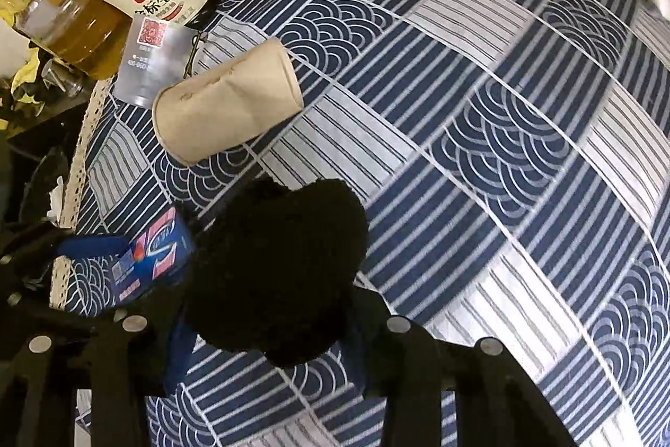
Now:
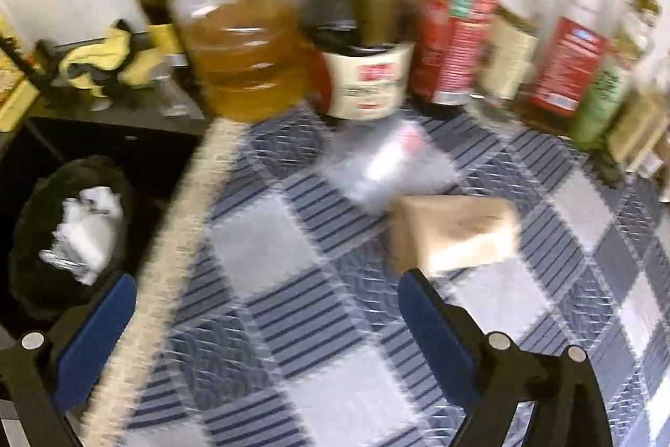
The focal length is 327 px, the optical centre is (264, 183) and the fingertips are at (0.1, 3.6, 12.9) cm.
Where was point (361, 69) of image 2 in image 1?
out of view
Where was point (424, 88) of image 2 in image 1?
out of view
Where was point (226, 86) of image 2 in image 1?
[78, 59]
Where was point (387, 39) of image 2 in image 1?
out of view
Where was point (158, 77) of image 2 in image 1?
[45, 74]
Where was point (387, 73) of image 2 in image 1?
out of view
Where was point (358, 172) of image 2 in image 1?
[127, 84]
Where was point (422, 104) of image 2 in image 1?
out of view
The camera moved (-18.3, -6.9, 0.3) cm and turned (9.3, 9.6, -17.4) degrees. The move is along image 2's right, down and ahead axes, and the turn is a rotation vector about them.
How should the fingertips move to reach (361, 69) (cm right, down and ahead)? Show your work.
Match in image 1: out of view, so can't triangulate
Depth by eye ≈ 23.6 cm
Right of the camera ≈ 7.6 cm
Down from the camera ≈ -8.9 cm
Offset = (right, down, depth) − fingertips = (7.6, -8.9, 23.6) − (0.1, 3.6, 12.9) = (7.5, -12.5, 10.7) cm
If I closed now, would that point be between the fingertips? no
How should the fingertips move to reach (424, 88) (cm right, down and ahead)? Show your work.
Match in image 1: out of view, so can't triangulate
Depth by eye ≈ 27.3 cm
Right of the camera ≈ 15.2 cm
Down from the camera ≈ -9.0 cm
Offset = (right, down, depth) − fingertips = (15.2, -9.0, 27.3) − (0.1, 3.6, 12.9) = (15.1, -12.6, 14.4) cm
If I closed now, would that point be between the fingertips? no
